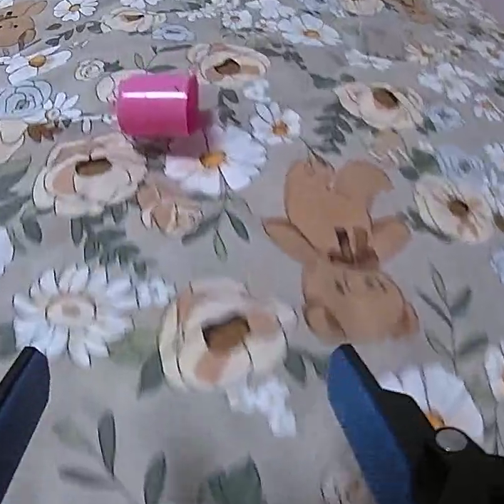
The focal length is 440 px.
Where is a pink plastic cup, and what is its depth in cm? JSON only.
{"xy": [157, 112], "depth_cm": 31.7}
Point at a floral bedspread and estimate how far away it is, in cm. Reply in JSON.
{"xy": [263, 11], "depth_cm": 50.7}
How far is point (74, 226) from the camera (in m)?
0.297
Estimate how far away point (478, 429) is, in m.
0.193
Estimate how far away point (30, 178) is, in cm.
32.4
